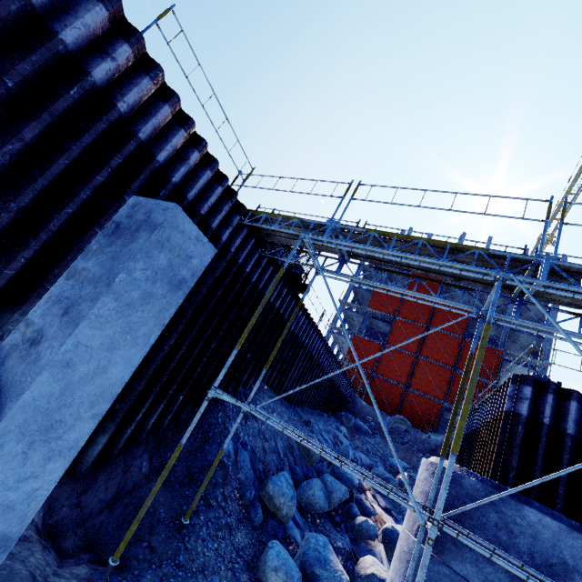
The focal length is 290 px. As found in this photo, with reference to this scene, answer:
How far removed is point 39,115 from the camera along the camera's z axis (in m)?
4.17

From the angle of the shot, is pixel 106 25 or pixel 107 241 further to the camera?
pixel 106 25

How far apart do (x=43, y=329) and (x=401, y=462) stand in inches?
858

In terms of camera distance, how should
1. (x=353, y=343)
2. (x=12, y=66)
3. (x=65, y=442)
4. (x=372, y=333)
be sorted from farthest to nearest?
(x=372, y=333) > (x=353, y=343) > (x=12, y=66) > (x=65, y=442)

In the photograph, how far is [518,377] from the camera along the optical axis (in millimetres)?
9000

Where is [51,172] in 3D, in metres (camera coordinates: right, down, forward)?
(-3.66, -1.81, 4.44)

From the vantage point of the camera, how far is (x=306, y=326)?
14.0 metres

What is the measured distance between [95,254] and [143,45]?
499 centimetres

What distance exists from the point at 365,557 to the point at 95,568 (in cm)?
749

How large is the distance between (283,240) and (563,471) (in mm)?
7621

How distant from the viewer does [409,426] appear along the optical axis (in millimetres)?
23109

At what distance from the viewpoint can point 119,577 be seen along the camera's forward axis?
475 centimetres

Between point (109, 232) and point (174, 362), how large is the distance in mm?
5838

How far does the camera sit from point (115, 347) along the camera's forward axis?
84.9 inches

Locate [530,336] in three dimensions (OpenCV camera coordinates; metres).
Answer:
(27.95, 5.25, 33.94)

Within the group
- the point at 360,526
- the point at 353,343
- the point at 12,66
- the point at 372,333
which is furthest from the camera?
the point at 372,333

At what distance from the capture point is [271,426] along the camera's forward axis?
10.8 meters

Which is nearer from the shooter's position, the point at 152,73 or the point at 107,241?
the point at 107,241

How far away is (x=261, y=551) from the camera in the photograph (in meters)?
6.76

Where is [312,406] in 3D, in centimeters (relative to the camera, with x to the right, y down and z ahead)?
(131, 712, 1788)

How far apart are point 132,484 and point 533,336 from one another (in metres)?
41.9

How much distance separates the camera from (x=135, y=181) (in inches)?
217

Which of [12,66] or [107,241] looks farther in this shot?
[12,66]
